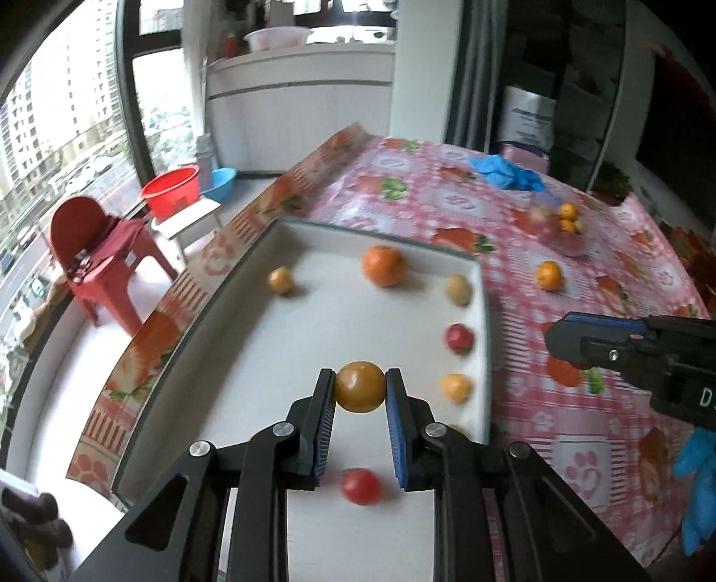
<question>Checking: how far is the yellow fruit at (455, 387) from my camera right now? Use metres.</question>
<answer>It's 0.18 metres away.</answer>
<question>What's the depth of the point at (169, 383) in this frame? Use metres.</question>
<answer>It's 0.15 metres away.</answer>
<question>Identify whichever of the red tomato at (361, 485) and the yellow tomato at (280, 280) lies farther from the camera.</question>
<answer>Looks like the yellow tomato.</answer>
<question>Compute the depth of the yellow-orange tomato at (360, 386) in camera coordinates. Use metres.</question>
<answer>Roughly 0.11 metres.</answer>
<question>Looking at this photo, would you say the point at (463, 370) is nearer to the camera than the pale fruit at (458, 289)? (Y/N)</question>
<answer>Y</answer>
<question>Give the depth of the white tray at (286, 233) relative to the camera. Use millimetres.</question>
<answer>Maybe 273 millimetres.</answer>
